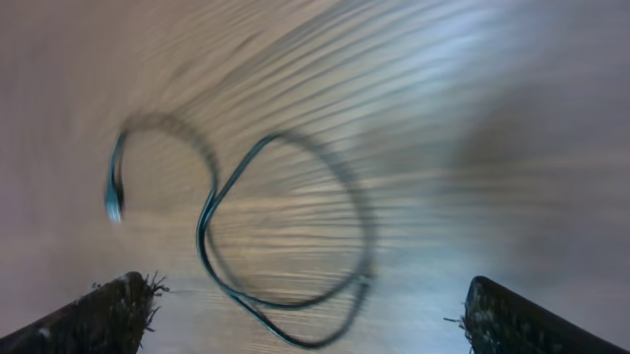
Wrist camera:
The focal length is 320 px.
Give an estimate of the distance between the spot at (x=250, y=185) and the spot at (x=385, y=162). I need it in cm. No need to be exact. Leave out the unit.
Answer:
11
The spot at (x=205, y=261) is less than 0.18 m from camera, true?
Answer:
no
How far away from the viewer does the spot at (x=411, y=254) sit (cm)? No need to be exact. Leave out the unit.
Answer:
22
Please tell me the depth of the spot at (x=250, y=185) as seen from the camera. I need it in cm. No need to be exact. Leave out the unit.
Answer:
27
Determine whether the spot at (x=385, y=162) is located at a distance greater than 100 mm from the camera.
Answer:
yes
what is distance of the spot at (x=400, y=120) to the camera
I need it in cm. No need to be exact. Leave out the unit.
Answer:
20
